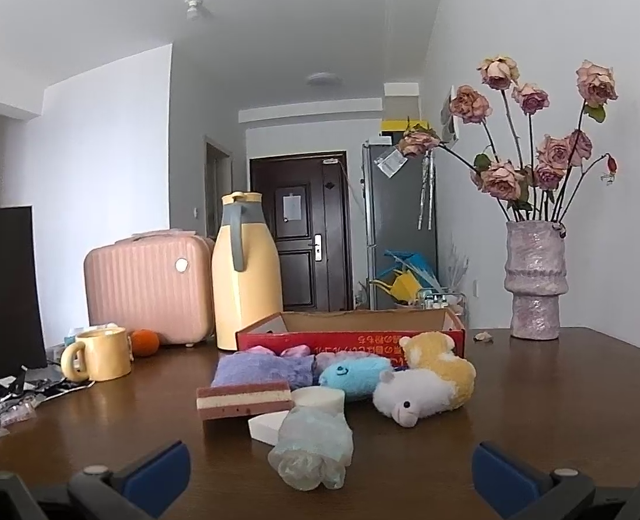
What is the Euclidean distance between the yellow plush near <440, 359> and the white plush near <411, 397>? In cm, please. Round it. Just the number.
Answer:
6
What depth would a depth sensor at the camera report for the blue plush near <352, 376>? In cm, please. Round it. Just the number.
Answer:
46
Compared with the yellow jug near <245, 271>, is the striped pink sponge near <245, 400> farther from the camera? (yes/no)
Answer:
no
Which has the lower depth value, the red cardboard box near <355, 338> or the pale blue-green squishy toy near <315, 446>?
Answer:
pale blue-green squishy toy
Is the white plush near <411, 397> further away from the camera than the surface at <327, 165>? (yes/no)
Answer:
no
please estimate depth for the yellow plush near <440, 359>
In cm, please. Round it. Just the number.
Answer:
45
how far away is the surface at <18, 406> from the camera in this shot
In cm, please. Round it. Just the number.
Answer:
47
